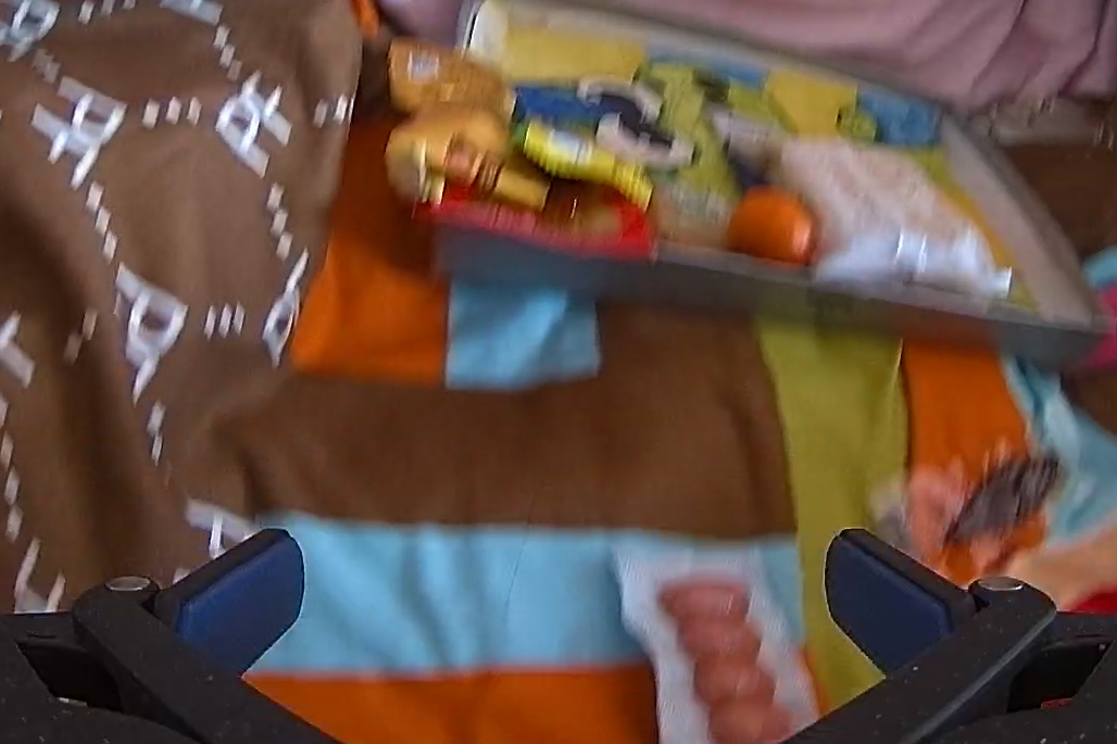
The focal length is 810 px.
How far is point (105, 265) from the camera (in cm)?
20.5
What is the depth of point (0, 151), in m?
0.191
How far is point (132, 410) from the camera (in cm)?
19.7
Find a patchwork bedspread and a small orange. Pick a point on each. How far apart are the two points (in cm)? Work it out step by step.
Patchwork bedspread: at (63, 286), depth ≈ 19.3 cm
Small orange: at (769, 227), depth ≈ 31.8 cm
Gap across the image ≈ 22.3 cm
Depth gap = 31.8 − 19.3 = 12.5 cm
Total distance = √(gap across the image² + depth gap²) = √(22.3² + 12.5²) = 25.6 cm
